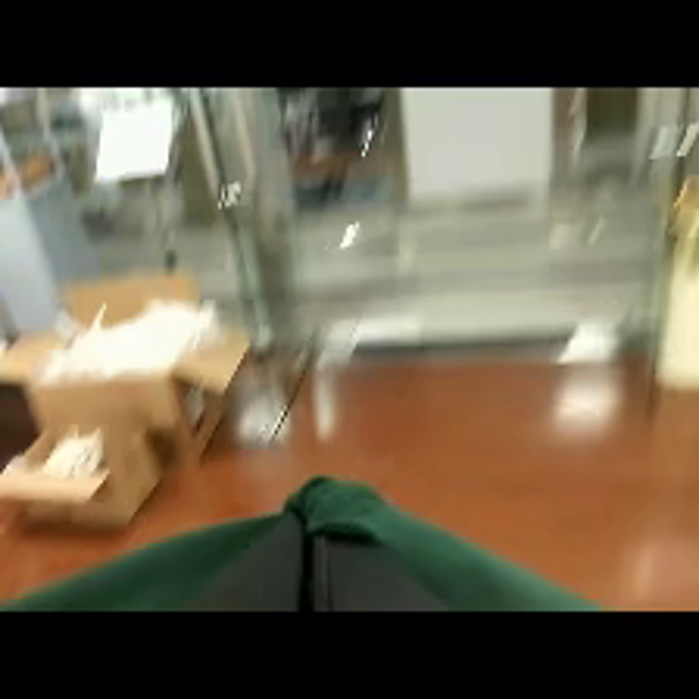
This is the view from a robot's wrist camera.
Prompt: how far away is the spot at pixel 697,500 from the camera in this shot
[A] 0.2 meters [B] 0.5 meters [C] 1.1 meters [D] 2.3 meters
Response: D

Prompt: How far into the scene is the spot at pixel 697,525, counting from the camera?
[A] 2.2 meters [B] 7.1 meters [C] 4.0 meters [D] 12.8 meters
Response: A

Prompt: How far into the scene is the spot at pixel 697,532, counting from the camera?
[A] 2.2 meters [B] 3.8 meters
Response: A

